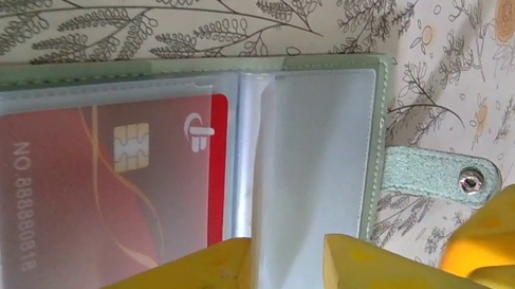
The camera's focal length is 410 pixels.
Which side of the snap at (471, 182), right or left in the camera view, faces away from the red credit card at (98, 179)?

right

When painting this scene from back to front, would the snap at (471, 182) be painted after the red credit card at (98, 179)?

no

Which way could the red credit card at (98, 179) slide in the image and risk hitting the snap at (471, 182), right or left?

right

